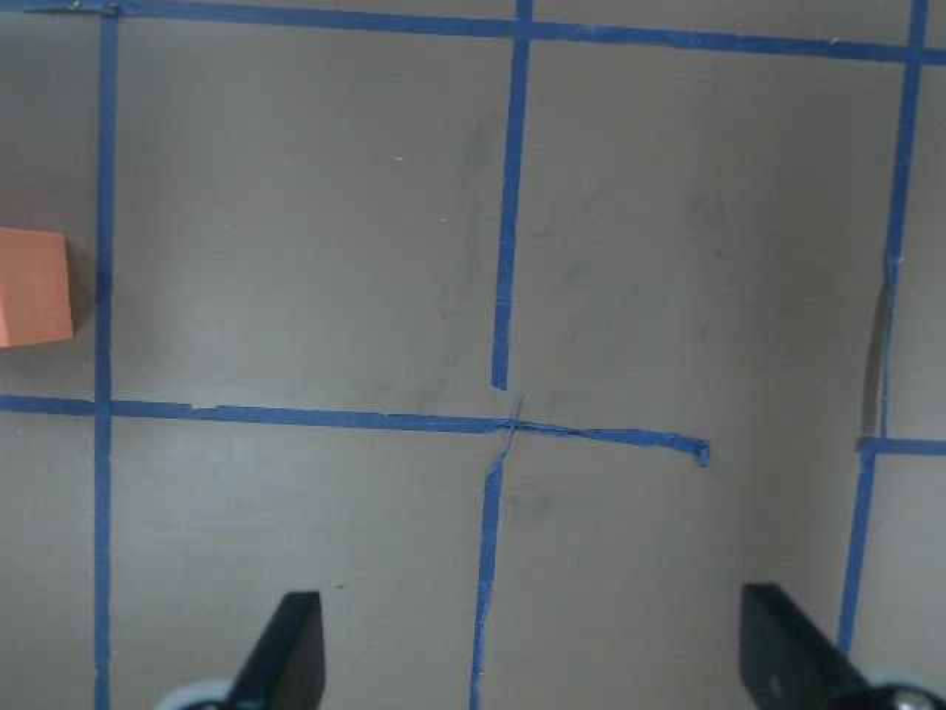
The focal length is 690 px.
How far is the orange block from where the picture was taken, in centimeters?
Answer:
Approx. 38.4 centimeters.
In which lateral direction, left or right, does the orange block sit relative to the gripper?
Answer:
Left.
